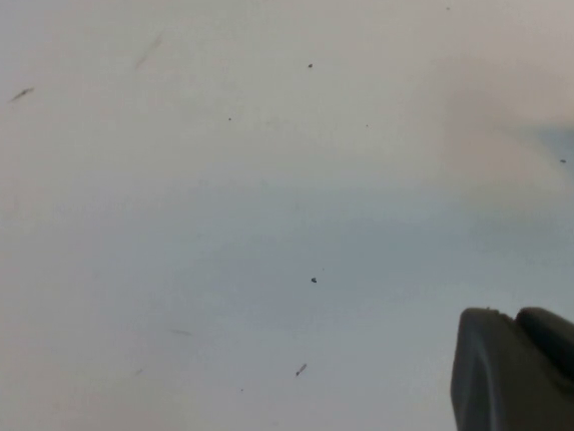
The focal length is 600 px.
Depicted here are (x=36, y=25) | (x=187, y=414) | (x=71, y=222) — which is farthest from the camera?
(x=36, y=25)

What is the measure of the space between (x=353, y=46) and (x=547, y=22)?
146mm

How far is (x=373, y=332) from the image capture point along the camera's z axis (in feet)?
0.955

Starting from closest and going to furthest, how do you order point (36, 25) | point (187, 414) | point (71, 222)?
point (187, 414) → point (71, 222) → point (36, 25)

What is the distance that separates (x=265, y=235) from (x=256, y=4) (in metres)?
0.275

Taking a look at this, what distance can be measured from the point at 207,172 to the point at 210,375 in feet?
0.497

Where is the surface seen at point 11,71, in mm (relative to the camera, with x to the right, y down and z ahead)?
(-226, -118, 497)

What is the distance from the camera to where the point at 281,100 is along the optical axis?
440 mm

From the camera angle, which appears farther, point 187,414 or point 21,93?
point 21,93

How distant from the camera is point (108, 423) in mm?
272

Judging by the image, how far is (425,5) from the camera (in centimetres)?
50.6

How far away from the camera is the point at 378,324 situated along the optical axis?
294 mm

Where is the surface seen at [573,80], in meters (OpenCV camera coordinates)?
(0.192, -0.091, 0.417)

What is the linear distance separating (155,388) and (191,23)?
0.348 meters

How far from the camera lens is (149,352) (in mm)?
297

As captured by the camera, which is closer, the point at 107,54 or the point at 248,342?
the point at 248,342

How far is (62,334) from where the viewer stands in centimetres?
31.2

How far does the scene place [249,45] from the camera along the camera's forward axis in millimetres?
494

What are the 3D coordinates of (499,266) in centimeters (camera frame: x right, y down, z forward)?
(10.8, 2.6, 31.1)

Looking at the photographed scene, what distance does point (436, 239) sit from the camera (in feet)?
1.085

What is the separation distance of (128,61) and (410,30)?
226 millimetres

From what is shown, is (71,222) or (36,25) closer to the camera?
(71,222)

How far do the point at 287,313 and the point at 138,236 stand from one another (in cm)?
11.0
